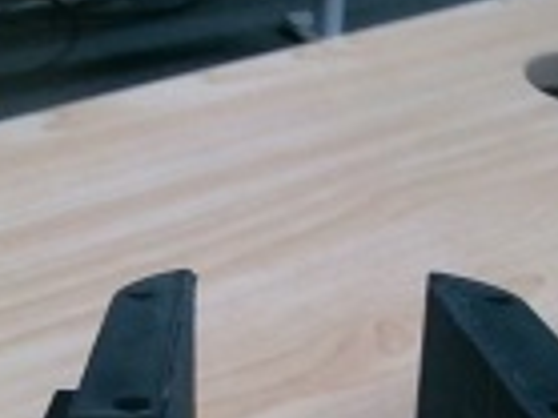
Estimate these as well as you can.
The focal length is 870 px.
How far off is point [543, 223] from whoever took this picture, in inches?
12.2 in.

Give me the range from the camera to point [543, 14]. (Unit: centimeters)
45.0 cm.

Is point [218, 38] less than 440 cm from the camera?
Yes.

